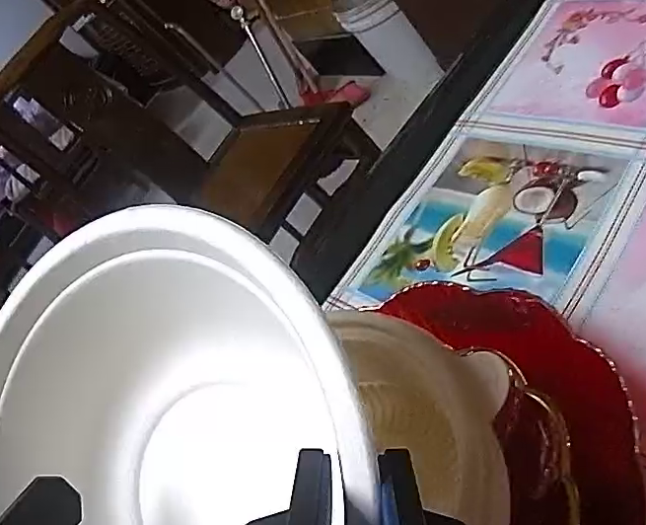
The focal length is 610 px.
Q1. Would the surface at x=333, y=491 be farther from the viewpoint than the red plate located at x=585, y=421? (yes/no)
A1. no

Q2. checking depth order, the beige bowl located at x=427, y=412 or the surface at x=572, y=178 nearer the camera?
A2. The beige bowl located at x=427, y=412 sits closer.

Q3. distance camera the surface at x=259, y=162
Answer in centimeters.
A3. 123.1 centimeters from the camera.

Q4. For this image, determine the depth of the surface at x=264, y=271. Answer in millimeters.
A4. Close to 131 millimeters.

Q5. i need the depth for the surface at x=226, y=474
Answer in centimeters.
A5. It's 17.8 centimeters away.

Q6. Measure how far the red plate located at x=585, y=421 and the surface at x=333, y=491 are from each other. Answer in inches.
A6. Straight line: 4.7 inches.

